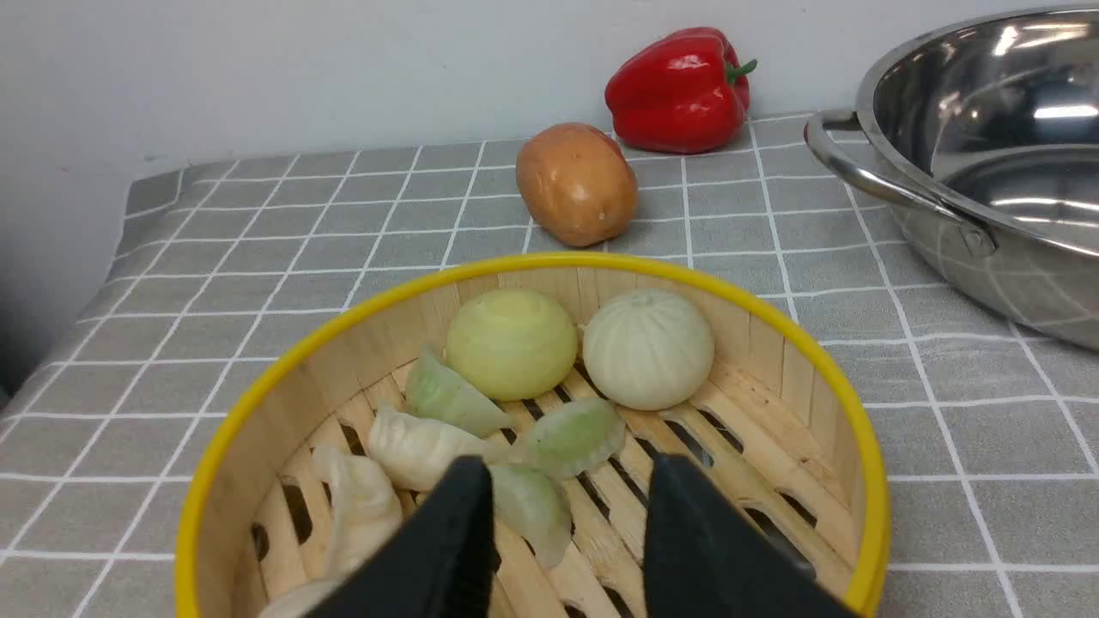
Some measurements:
**How wide is the potato seen at (573, 172) where the fingers would close on it in centimeters?**
Approximately 6.0 cm.

**How far is the potato seen at (573, 172) from the pot seen at (974, 114) in centimeters?**
I get 23.9 cm.

**Compute the depth of the potato seen at (573, 172) in camera coordinates. I need it in centimeters.**
About 40.9 cm from the camera.

